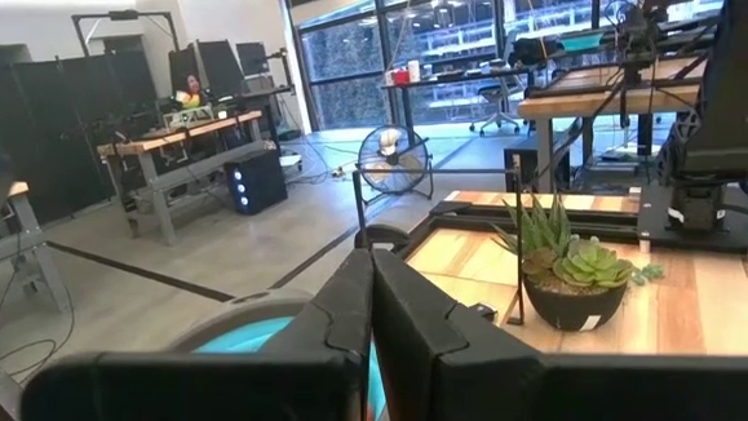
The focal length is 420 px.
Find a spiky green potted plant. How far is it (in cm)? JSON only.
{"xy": [576, 274], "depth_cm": 42.6}
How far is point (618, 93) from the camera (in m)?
1.569
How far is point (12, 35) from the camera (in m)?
3.685
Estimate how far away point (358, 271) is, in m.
0.089
